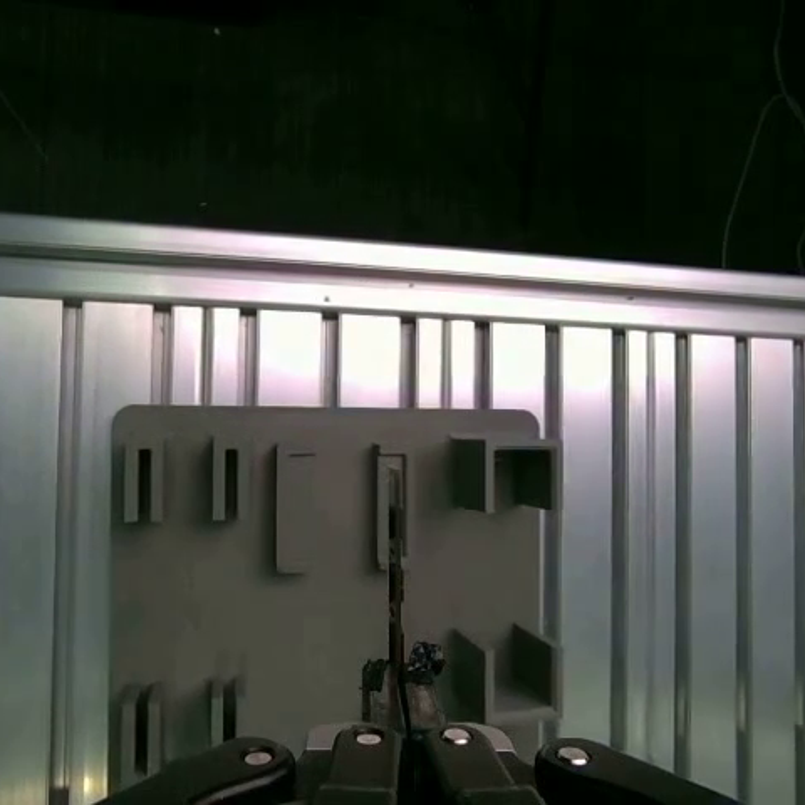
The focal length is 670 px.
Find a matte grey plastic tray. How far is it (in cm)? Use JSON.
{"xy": [250, 540], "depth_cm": 30.6}
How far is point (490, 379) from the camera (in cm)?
34.1
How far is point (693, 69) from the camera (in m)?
1.30
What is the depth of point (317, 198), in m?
1.14
